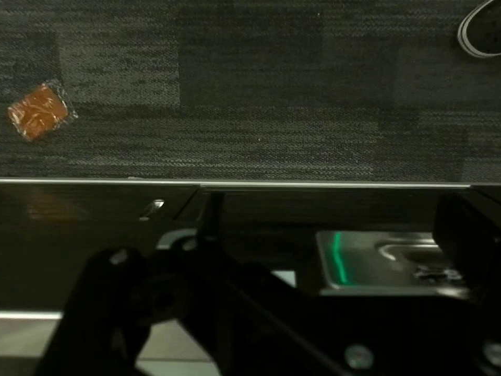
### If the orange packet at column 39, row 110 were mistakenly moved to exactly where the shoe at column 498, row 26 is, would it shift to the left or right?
right

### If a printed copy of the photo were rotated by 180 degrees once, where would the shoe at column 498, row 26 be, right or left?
left

